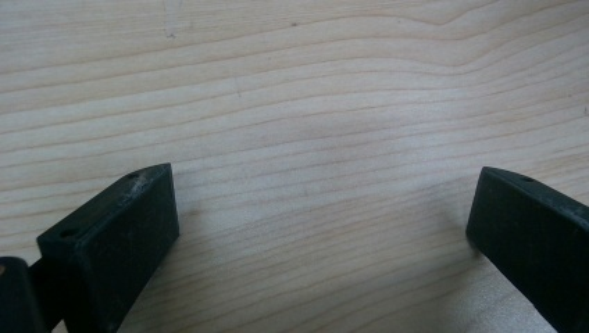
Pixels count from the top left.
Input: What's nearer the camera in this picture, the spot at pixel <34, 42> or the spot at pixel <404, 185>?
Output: That's the spot at pixel <404, 185>.
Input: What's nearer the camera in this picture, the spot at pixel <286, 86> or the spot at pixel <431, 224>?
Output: That's the spot at pixel <431, 224>.
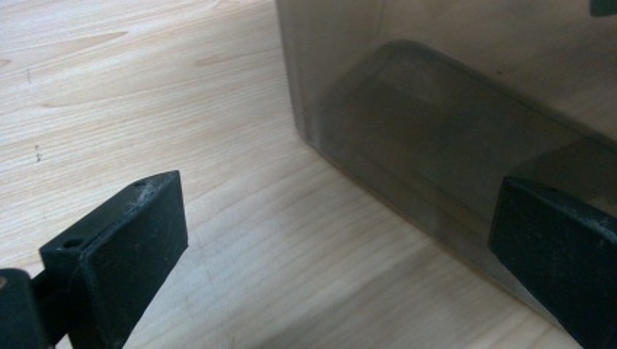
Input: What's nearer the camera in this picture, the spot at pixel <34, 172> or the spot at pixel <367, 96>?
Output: That's the spot at pixel <367, 96>.
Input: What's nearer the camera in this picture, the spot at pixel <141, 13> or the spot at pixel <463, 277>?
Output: That's the spot at pixel <463, 277>.
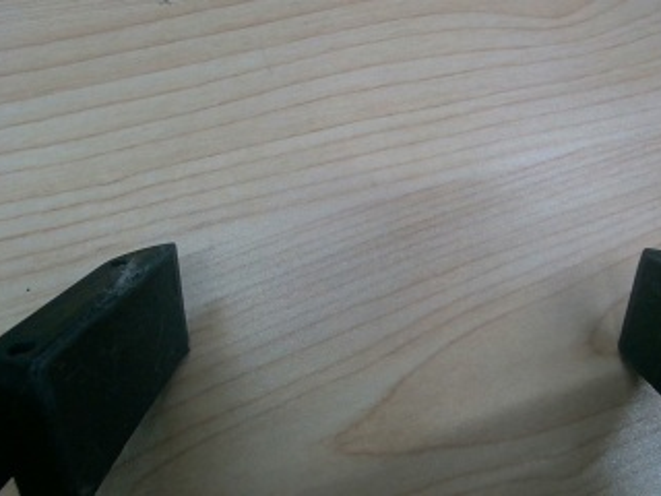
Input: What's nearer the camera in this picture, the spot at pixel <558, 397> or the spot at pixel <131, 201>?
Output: That's the spot at pixel <558, 397>.
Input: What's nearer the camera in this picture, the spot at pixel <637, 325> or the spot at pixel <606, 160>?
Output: That's the spot at pixel <637, 325>.
